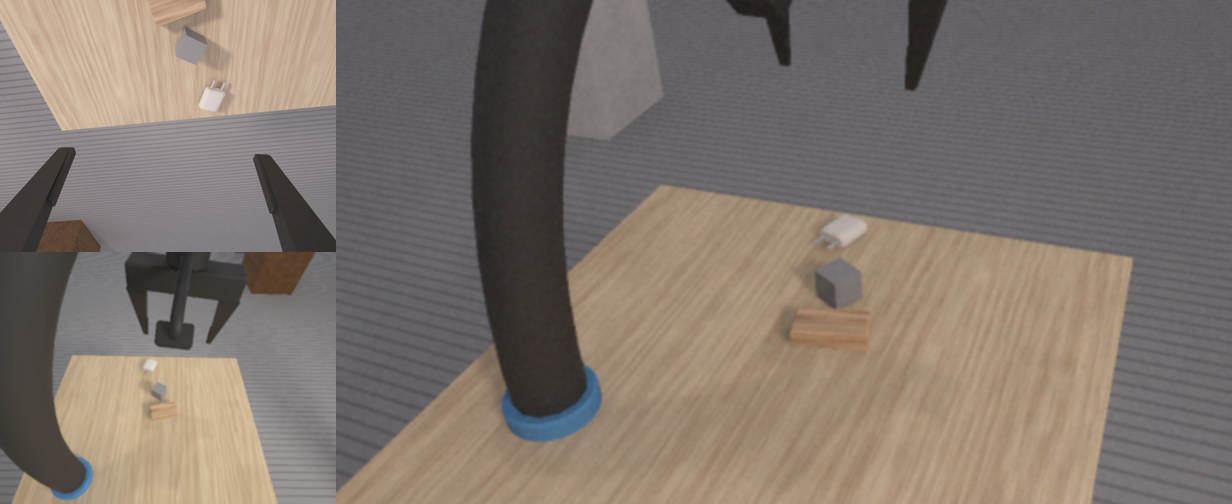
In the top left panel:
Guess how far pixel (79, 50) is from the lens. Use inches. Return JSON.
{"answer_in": 14.9}

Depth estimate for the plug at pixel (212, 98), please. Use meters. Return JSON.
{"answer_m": 0.423}

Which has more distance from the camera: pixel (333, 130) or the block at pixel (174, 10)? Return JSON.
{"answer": "pixel (333, 130)"}

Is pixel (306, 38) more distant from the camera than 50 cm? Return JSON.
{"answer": false}

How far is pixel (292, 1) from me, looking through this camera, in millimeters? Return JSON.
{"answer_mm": 336}

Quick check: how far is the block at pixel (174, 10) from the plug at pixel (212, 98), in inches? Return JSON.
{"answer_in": 6.5}

